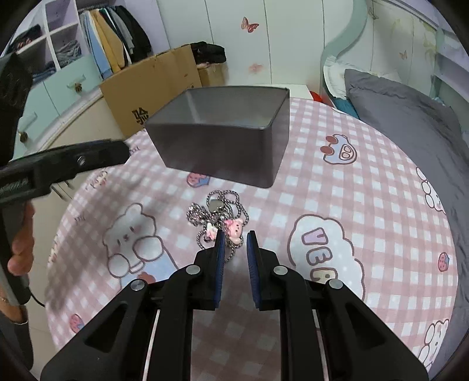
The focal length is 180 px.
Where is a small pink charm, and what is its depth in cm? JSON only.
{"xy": [233, 225], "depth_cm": 15.0}
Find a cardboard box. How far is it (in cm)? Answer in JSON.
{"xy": [139, 90], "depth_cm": 65.3}
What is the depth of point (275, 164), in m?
0.16
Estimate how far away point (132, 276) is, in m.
0.13
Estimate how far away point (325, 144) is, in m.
0.20
